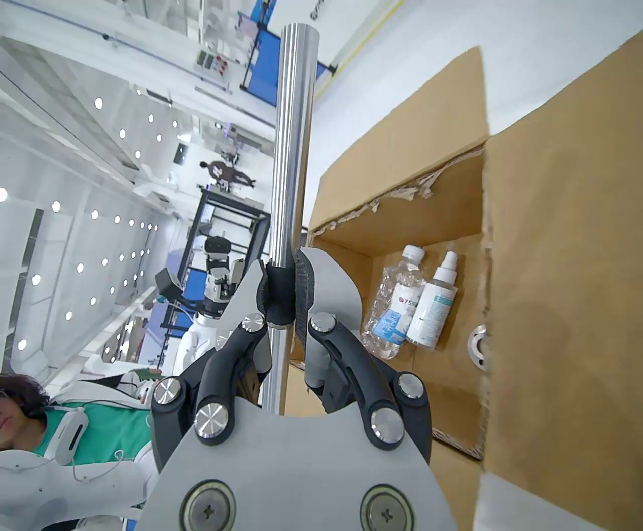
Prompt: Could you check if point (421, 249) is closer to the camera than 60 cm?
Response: Yes

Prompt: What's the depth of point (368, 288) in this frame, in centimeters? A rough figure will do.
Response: Around 48 cm

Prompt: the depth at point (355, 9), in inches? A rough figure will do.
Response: Around 94 in

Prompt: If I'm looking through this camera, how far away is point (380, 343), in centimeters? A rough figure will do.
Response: Around 37 cm

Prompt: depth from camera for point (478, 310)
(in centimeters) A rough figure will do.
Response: Around 29 cm

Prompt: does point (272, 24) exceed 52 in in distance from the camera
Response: Yes

